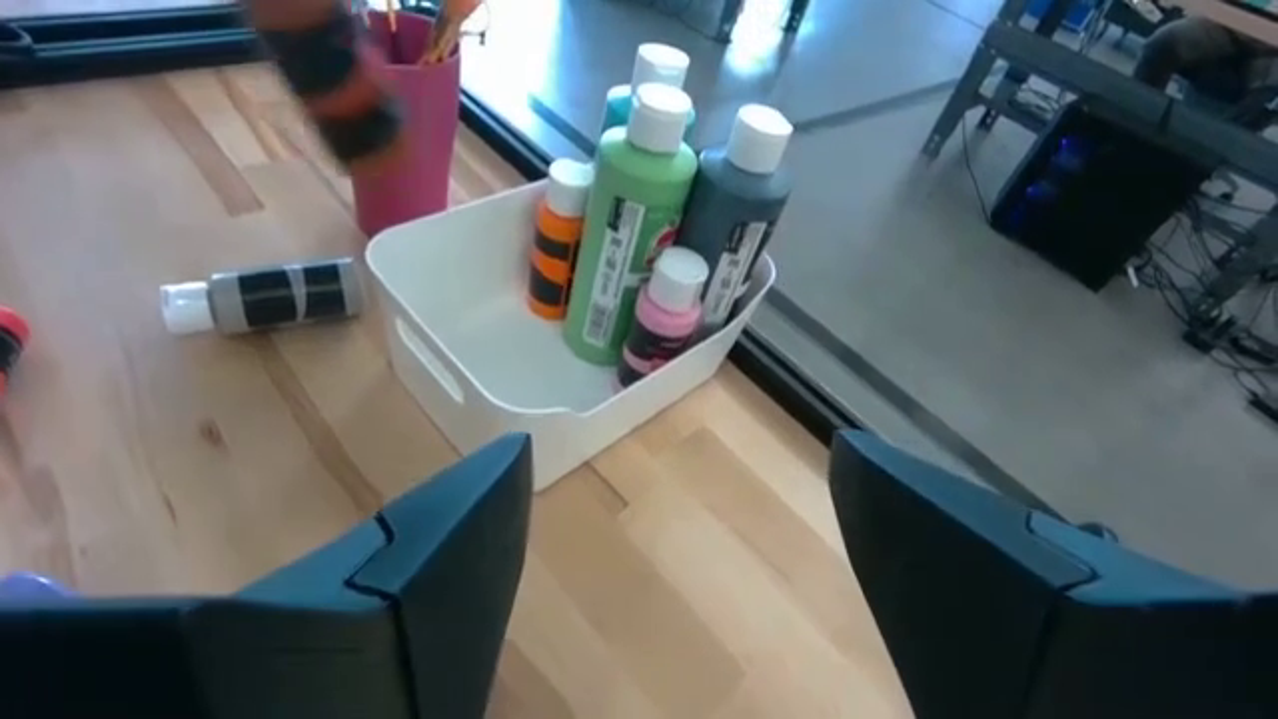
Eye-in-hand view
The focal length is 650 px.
- For a person facing the camera, which one is on their left, the pink bottle at pixel (667, 308) or the magenta cup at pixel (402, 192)?
- The pink bottle
- Turning the picture a quarter turn clockwise, is the magenta cup then below or above the pink bottle at pixel (667, 308)?
- Above
- Turn the image a quarter turn counterclockwise. Which of the green bottle at pixel (645, 158) or the pink bottle at pixel (667, 308) would then be further right?
- The pink bottle
- A vertical line starts at the photo's centre and slides sideways. To reach a side edge without ever crossing the white tray at pixel (436, 278), which way should it slide, left or right?
- Right
- If the photo were rotated a quarter turn counterclockwise, would the white tray at pixel (436, 278) end up nearer the top or bottom?
- Bottom
